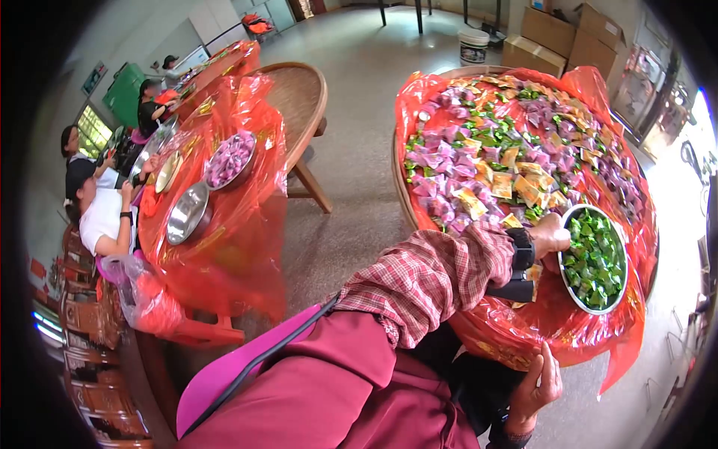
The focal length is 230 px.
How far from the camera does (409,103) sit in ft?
1.560

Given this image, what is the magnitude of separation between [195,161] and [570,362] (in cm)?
128.1

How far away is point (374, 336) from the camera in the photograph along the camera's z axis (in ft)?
0.554

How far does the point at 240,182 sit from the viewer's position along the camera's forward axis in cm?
58.1

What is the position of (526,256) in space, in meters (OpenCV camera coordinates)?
(0.187, 0.037, 0.241)

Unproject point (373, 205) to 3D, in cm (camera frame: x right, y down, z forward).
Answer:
(-1.2, -10.7, 116.9)

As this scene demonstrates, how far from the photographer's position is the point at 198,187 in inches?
22.48

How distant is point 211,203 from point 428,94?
70.1cm

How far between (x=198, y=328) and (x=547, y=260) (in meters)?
1.162

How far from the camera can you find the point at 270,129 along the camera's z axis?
66.8 cm

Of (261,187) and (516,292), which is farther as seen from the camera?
(261,187)

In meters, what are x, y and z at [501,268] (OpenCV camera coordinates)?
(0.132, 0.044, 0.213)

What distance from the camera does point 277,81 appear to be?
85.3cm

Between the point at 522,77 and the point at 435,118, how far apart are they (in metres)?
0.435

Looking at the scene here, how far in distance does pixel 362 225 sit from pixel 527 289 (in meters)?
0.927

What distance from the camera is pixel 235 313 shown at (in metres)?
0.939

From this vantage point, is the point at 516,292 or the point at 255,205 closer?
the point at 516,292

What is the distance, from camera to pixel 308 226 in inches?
46.76

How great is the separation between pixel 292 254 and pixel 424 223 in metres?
0.905

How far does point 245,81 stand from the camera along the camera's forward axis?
0.748 metres
